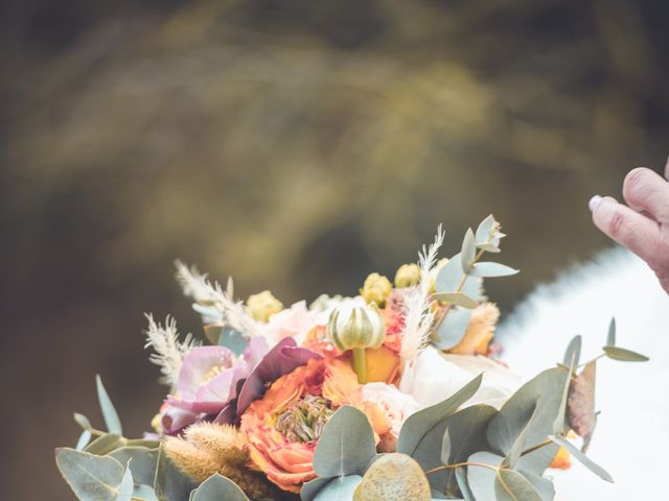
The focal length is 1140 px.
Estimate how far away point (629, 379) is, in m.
0.640
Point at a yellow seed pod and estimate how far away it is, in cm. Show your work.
Pixel: (356, 326)
Endpoints: (327, 324), (385, 328)
Size in pixels = √((385 − 327)² + (328 − 324)²) = 58 px
Physical size ≈ 2.7 cm
Depth = focal length × physical size / size in pixels = 1140 × 2.7 / 58 = 53.1 cm
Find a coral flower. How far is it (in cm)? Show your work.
Pixel: (301, 419)
Endpoints: (253, 467), (351, 370)
Size in pixels = √((351 − 253)² + (467 − 370)²) = 138 px
Physical size ≈ 6.3 cm
Depth = focal length × physical size / size in pixels = 1140 × 6.3 / 138 = 52.0 cm
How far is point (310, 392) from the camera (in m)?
0.537
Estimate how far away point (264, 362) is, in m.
0.542
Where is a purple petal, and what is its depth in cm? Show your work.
Pixel: (273, 371)
Endpoints: (237, 402), (304, 348)
Size in pixels = √((304 − 237)² + (402 − 348)²) = 86 px
Physical size ≈ 4.1 cm
Depth = focal length × physical size / size in pixels = 1140 × 4.1 / 86 = 54.3 cm
